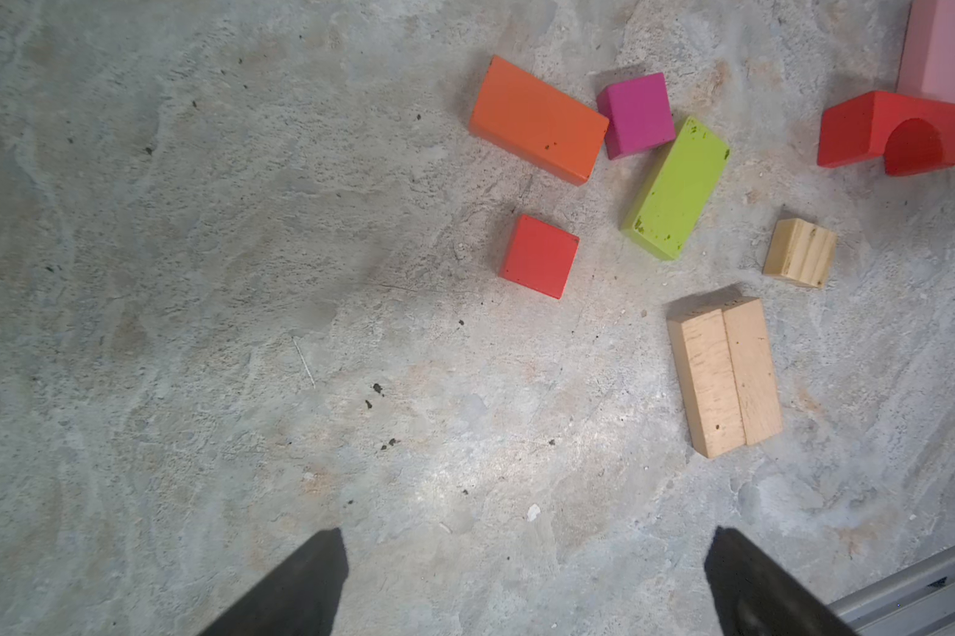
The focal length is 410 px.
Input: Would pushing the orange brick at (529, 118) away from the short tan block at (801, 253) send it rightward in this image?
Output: no
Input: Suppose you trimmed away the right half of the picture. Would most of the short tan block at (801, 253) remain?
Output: no
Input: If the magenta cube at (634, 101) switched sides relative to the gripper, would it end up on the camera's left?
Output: yes
